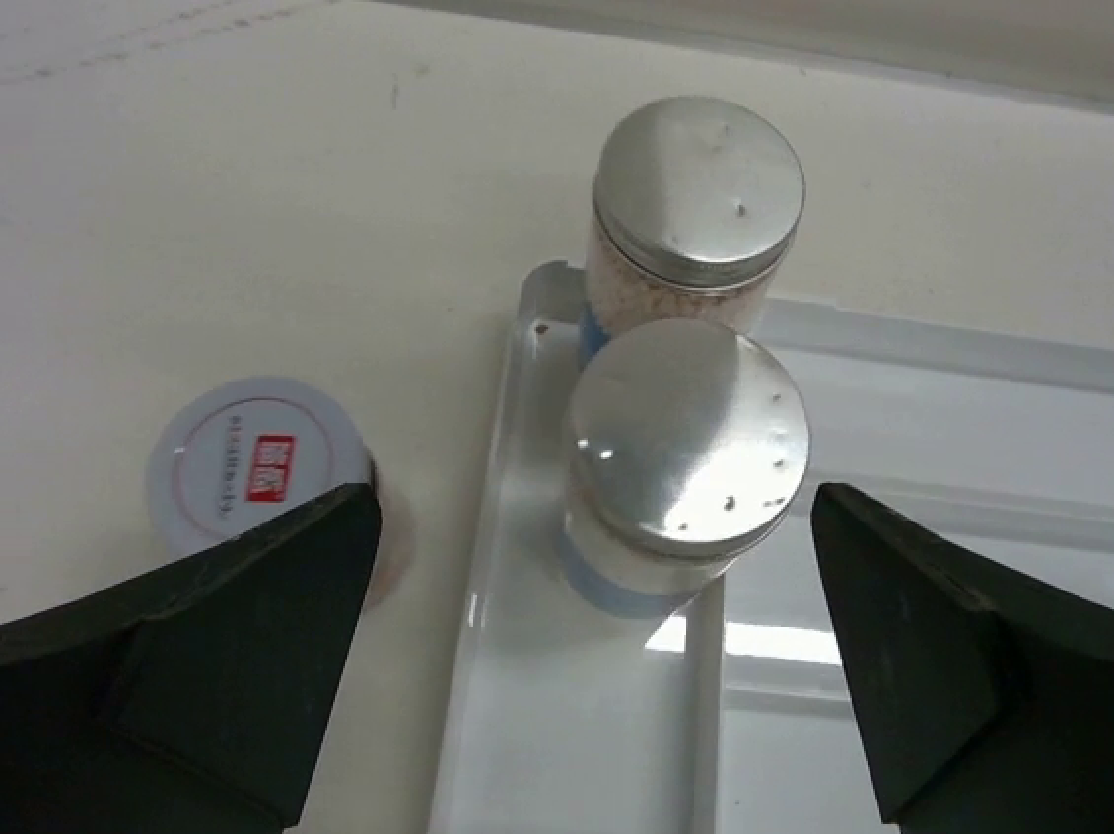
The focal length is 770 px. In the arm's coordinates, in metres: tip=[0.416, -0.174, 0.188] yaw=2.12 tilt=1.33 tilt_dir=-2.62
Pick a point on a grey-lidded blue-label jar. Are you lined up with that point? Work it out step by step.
Grey-lidded blue-label jar: pixel (685, 420)
Where the gripper would land if it went straight down: (547, 645)
Offset right in the picture ≈ 0.023 m
Offset up in the picture ≈ 0.027 m
Picture right, in the arm's axes = (cos(yaw), sin(yaw)) = (cos(2.12), sin(2.12)) = (-0.522, 0.853)
Picture up, in the arm's axes = (-sin(yaw), cos(yaw)) = (-0.853, -0.522)
Move = offset right · picture right + offset up · picture up = 0.023 · (-0.522, 0.853) + 0.027 · (-0.853, -0.522) = (-0.035, 0.006) m
Target = tip + move = (0.416, -0.174) + (-0.035, 0.006) = (0.381, -0.168) m
Length of the move = √((-0.035)² + 0.006²) = 0.036 m
Lined up (within 0.02 m)? 0.036 ≥ 0.02, so no
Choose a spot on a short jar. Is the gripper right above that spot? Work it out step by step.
Short jar: pixel (698, 194)
Where the gripper would land if it went straight down: (547, 645)
Offset right in the picture ≈ 0.029 m
Offset up in the picture ≈ 0.094 m
Picture right, in the arm's axes = (cos(yaw), sin(yaw)) = (cos(2.12), sin(2.12)) = (-0.522, 0.853)
Picture up, in the arm's axes = (-sin(yaw), cos(yaw)) = (-0.853, -0.522)
Move = offset right · picture right + offset up · picture up = 0.029 · (-0.522, 0.853) + 0.094 · (-0.853, -0.522) = (-0.095, -0.024) m
Target = tip + move = (0.416, -0.174) + (-0.095, -0.024) = (0.321, -0.198) m
Length of the move = √((-0.095)² + (-0.024)²) = 0.098 m
Lined up (within 0.02 m)? 0.098 ≥ 0.02, so no
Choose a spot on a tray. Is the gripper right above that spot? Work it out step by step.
Tray: pixel (691, 746)
Where the gripper would land if it went straight down: (547, 645)
Offset right in the picture ≈ 0.056 m
Offset up in the picture ≈ -0.037 m
Picture right, in the arm's axes = (cos(yaw), sin(yaw)) = (cos(2.12), sin(2.12)) = (-0.522, 0.853)
Picture up, in the arm's axes = (-sin(yaw), cos(yaw)) = (-0.853, -0.522)
Move = offset right · picture right + offset up · picture up = 0.056 · (-0.522, 0.853) + (-0.037) · (-0.853, -0.522) = (0.002, 0.067) m
Target = tip + move = (0.416, -0.174) + (0.002, 0.067) = (0.418, -0.107) m
Length of the move = √(0.002² + 0.067²) = 0.067 m
Lined up (within 0.02 m)? 0.067 ≥ 0.02, so no
